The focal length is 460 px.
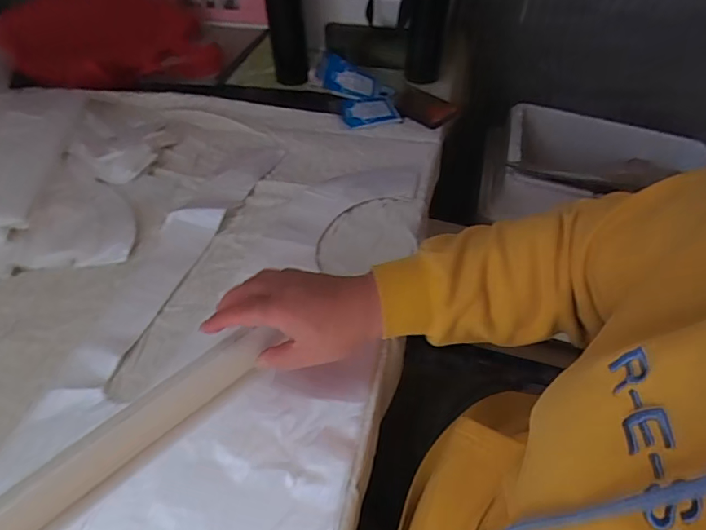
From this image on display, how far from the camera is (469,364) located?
1.869ft

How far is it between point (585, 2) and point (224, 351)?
0.826 metres

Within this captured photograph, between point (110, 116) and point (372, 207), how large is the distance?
1.483 ft

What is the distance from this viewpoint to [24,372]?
456mm

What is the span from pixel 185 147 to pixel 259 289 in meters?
0.370

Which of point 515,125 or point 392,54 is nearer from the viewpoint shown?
point 392,54

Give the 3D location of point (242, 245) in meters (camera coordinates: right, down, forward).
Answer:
(-0.136, -0.025, 0.564)

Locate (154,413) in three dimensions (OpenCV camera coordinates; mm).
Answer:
(-175, 131, 403)

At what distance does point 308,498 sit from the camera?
1.234 ft

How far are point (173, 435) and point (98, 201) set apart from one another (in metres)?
0.363

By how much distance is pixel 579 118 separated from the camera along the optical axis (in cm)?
93.2

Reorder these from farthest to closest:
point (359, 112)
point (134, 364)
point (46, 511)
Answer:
point (359, 112) → point (134, 364) → point (46, 511)

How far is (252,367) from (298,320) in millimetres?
80

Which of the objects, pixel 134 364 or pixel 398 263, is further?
pixel 134 364

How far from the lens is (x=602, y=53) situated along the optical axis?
91.4 centimetres

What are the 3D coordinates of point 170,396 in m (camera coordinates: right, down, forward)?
(-0.163, 0.118, 0.410)

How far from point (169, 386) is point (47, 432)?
0.116 metres

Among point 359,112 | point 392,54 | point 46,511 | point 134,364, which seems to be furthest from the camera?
point 392,54

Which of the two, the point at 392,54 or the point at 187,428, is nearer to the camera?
the point at 187,428

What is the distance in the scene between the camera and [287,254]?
551 mm

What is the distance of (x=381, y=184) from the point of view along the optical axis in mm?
623

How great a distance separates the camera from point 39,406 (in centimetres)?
42.9

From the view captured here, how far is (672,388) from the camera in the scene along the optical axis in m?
0.207
